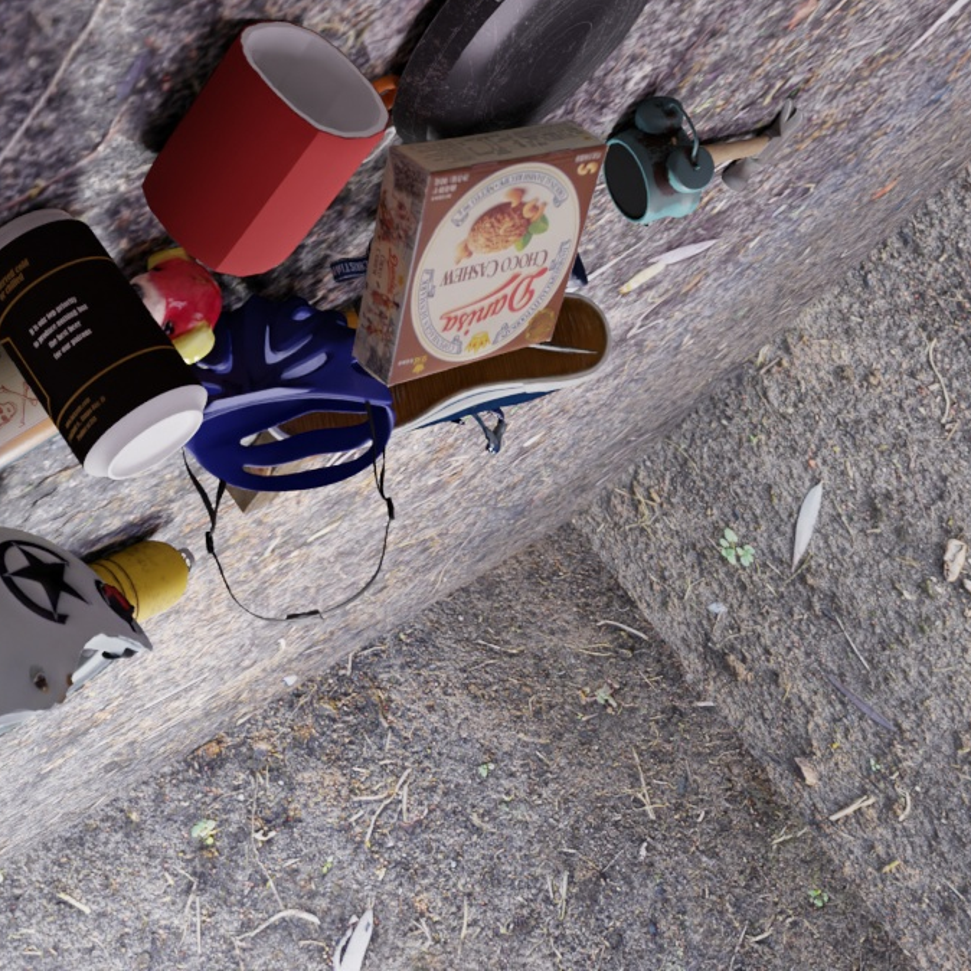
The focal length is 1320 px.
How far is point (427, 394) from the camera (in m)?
1.04
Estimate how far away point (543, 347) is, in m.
0.99
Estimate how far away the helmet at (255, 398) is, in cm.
90.5
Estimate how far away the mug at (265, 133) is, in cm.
67.2
